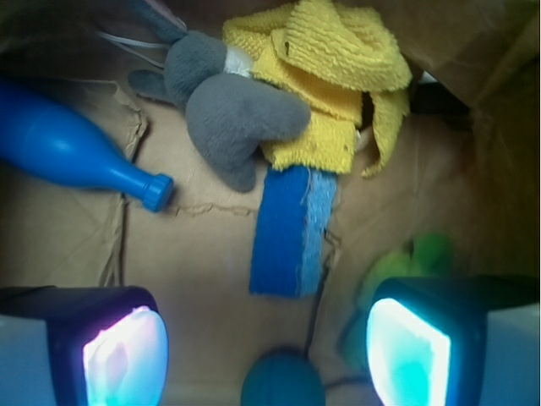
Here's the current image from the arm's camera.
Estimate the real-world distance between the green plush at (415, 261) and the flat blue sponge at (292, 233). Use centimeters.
6.4
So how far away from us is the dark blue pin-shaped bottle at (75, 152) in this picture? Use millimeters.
111
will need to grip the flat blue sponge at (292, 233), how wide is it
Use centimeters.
3.0
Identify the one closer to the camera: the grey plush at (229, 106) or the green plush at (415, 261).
grey plush
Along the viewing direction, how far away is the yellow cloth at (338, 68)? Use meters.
0.095
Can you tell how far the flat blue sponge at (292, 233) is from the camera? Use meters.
0.120
